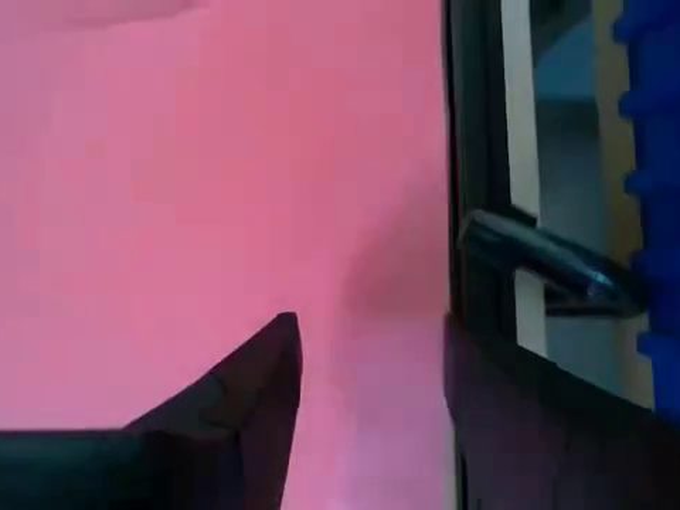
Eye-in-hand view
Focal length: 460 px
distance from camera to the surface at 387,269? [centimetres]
The surface at 387,269 sits about 20cm away.
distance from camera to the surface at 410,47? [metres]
0.21m from the camera.
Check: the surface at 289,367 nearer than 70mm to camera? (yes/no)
no
